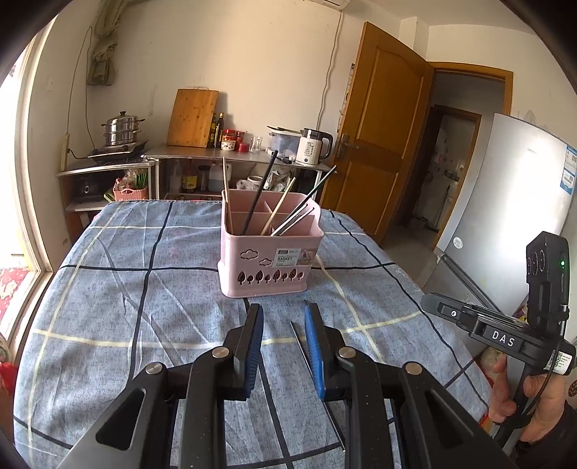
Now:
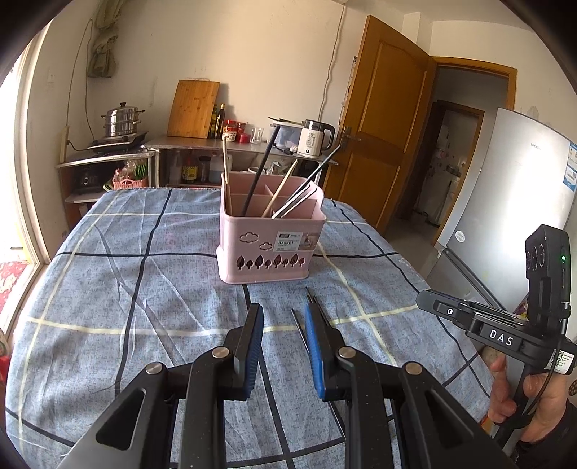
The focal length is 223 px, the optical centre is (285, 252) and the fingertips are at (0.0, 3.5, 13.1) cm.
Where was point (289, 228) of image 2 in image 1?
[288, 244]
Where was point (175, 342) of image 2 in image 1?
[180, 354]
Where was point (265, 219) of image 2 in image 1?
[265, 237]
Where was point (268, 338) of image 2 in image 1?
[268, 350]
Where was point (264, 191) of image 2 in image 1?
[263, 208]
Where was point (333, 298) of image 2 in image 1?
[330, 310]
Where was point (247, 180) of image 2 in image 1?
[247, 198]
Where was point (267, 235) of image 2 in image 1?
[266, 251]
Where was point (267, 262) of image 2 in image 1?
[266, 277]
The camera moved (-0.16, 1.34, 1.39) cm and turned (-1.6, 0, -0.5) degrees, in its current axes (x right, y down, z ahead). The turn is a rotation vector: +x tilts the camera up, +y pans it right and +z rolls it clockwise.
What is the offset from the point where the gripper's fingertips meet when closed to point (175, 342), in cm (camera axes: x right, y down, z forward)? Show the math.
Match in image 1: (180, 354)
Lens distortion: too large to triangulate
Depth ≈ 22.0 cm
Right of the camera ≈ -12.8 cm
Down from the camera ≈ 10.4 cm
Offset = (right, down, depth) - fingertips = (-12.8, 10.4, 22.0) - (0.0, 3.5, 13.1) = (-12.8, 6.9, 8.9) cm
Between the fingers? no
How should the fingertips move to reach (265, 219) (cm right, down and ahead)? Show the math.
Match in image 1: (265, 237)
Lens distortion: small
With the camera's turn undone = (265, 237) rotated by (1.6, 0, 0.5) degrees = (265, 231)
Disparity in y = 231 - 219 = 12 px
Pixels from centre = 231 - 252 = -21 px
Depth = (focal length × move down - pixels from centre × move ahead) / disparity = (223 × 1.34 - (-21) × 1.39) / 12 = (298.82 - (-29.19)) / 12 = 328.01 / 12 = 27.3 cm
Right of the camera = (x - centre x) × depth / focal length = (265 - 285) × 27.3 / 223 = -2.4 cm
Down from the camera = (y - centre y) × depth / focal length = (219 - 252) × 27.3 / 223 = -4.0 cm
Offset = (right, down, depth) - fingertips = (-2.4, -4.0, 27.3) - (0.0, 3.5, 13.1) = (-2.4, -7.5, 14.2) cm
Between the fingers? no
